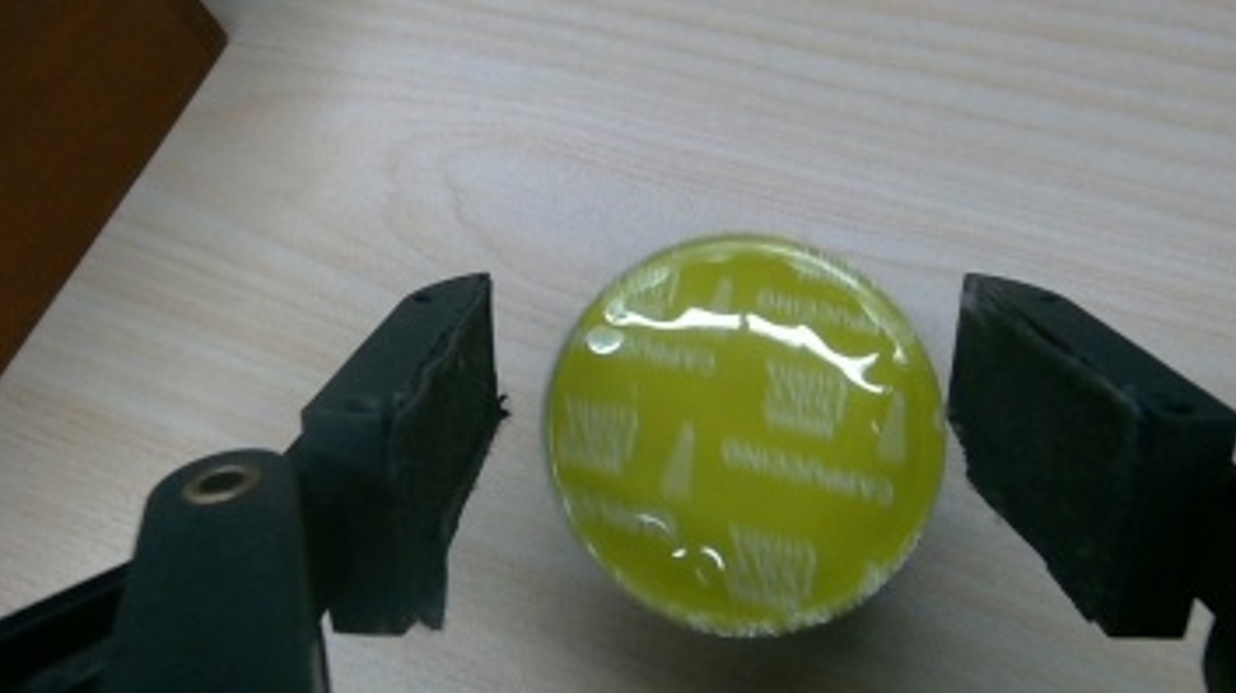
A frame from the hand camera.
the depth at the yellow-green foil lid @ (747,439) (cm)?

approx. 9.7 centimeters

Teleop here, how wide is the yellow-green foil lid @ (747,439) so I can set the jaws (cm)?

approx. 5.1 centimeters

